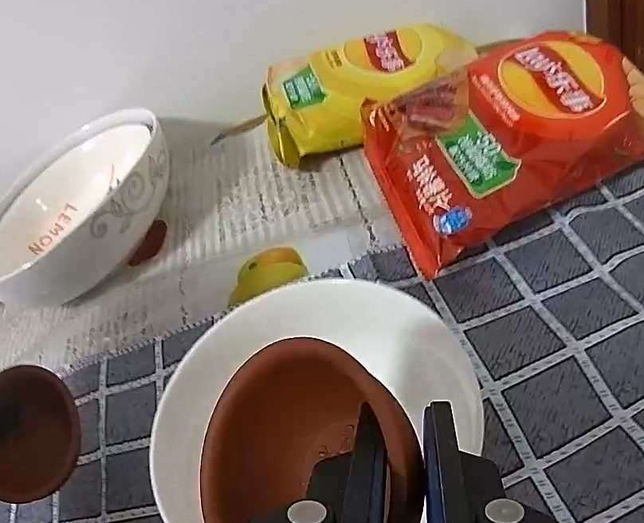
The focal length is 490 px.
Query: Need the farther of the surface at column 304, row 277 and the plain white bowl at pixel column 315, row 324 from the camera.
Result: surface at column 304, row 277
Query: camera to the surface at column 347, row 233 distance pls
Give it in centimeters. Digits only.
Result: 29
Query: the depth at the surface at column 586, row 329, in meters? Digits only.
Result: 0.20
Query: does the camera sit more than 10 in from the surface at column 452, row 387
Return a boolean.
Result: False
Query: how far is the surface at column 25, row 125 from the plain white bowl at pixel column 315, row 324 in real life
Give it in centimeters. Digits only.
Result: 39
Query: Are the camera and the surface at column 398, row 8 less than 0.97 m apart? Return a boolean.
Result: True
